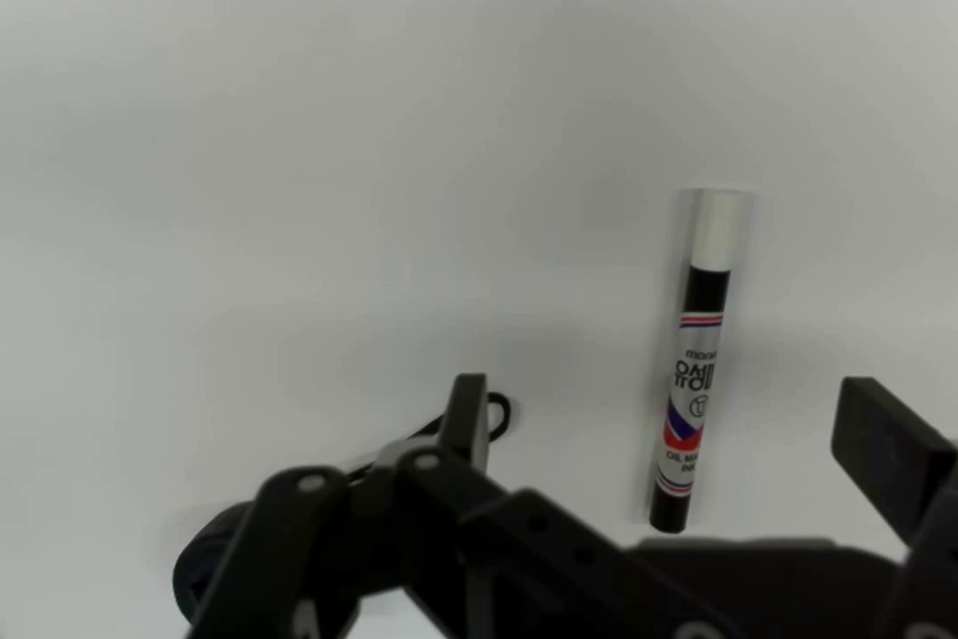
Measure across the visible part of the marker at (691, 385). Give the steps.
Real size ≈ 14.1 cm
Edges: (669, 531), (723, 190)
Size in the image = √((723 - 669)² + (531 - 190)²) = 345 px
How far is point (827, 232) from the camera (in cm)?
24.8
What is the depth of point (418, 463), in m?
0.114
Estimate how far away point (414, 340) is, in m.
0.266
